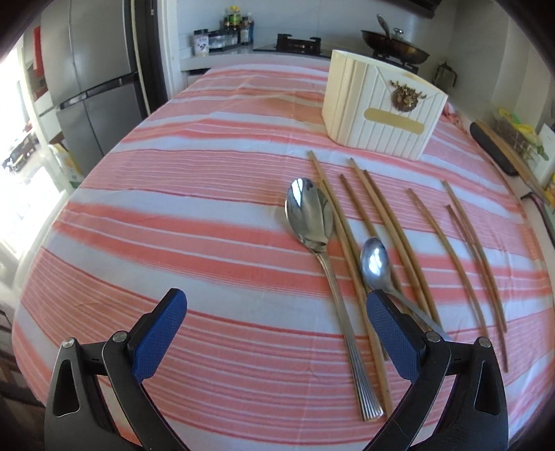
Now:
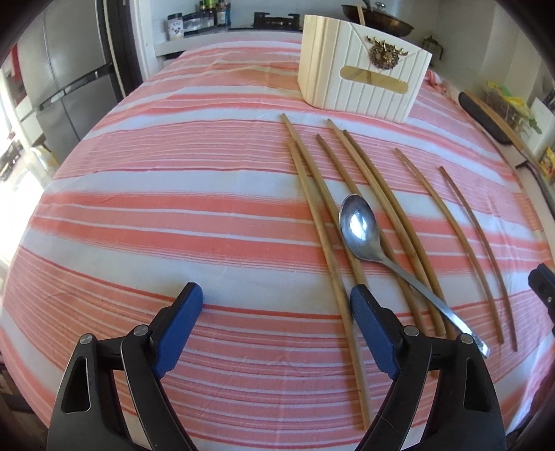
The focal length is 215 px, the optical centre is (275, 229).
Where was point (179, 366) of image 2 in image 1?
[219, 374]
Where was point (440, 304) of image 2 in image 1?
[437, 329]
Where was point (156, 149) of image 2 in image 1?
[193, 175]
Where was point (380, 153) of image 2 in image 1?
[395, 193]
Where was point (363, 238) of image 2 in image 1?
[377, 273]
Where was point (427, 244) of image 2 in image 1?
[429, 278]
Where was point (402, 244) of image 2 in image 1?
[409, 278]
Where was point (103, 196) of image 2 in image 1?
[140, 215]
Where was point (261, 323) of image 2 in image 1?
[292, 340]
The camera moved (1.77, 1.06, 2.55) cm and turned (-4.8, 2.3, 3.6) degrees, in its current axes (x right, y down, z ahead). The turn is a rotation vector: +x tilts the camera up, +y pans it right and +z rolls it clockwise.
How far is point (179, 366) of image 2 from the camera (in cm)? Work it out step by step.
Same point in image 1: (219, 374)
Lens distortion: too large to triangulate
Estimated depth ≈ 9.0 cm
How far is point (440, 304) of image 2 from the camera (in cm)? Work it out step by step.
Same point in image 1: (437, 329)
Lens distortion: too large to triangulate
Estimated depth ≈ 10.7 cm
